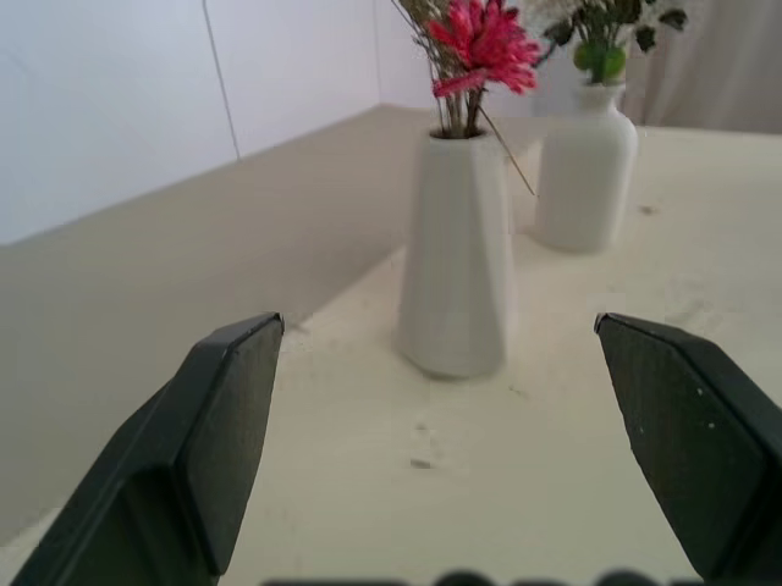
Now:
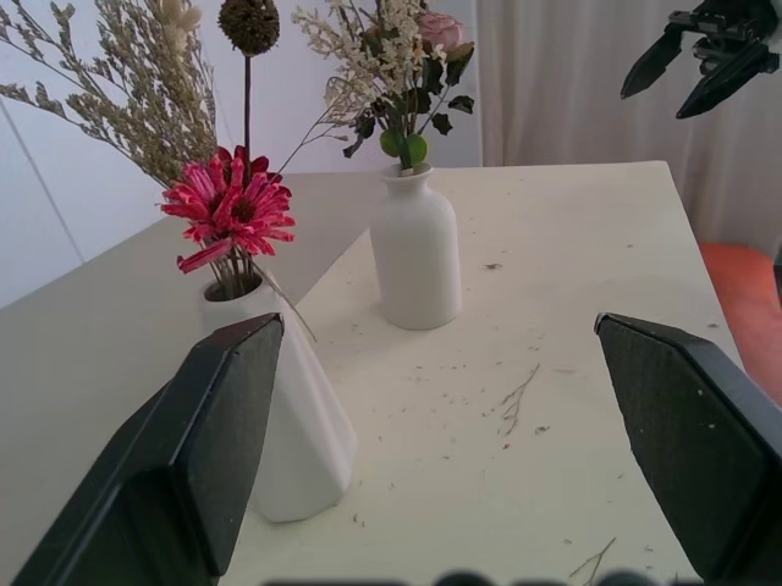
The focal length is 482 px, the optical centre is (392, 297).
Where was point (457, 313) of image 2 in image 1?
[612, 243]
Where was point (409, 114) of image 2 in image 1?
[615, 23]
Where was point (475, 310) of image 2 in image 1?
[631, 244]
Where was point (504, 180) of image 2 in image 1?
[662, 138]
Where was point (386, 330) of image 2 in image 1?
[537, 247]
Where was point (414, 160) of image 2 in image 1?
[607, 74]
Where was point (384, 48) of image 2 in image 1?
out of view
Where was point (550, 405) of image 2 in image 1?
[713, 333]
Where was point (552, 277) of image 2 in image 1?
[718, 228]
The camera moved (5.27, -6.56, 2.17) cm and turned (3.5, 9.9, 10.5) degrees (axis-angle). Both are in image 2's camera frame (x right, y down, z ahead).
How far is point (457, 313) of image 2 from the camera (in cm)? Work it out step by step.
Match in image 1: (612, 243)
Lens distortion: small
With the camera's turn undone = (612, 243) rotated by (-3.5, -9.9, -10.5) degrees = (507, 246)
Shift in y = 246 − 313 = -67 px
Pixels from centre = 246 − 297 = -51 px
Depth = (focal length × move down − pixels from centre × move ahead) / shift = (482 × (-6.56) − (-51) × 2.17) / (-67) = (-3161.92 − (-110.67)) / (-67) = -3051.25 / (-67) = 45.5 cm
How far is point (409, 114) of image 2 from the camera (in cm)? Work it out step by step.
Match in image 1: (615, 23)
Lens distortion: too large to triangulate
Depth by eye ≈ 37.7 cm
